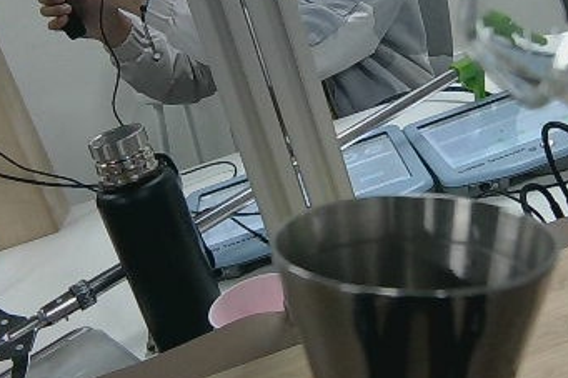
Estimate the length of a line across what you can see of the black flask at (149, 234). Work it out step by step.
Physical size ≈ 6.7 cm
Edges: (115, 249), (190, 218)
Size in pixels = √((190 − 115)² + (249 − 218)²) = 81 px
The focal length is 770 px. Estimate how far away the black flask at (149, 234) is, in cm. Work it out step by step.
Distance from the camera = focal length × physical size ÷ size in pixels = 770 × 6.7 ÷ 81 = 63.7 cm
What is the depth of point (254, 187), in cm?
49.3
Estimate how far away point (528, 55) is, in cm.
13.8
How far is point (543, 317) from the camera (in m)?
0.439
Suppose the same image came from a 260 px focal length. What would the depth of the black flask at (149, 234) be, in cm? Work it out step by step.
Distance from the camera = focal length × physical size ÷ size in pixels = 260 × 6.7 ÷ 81 = 21.5 cm
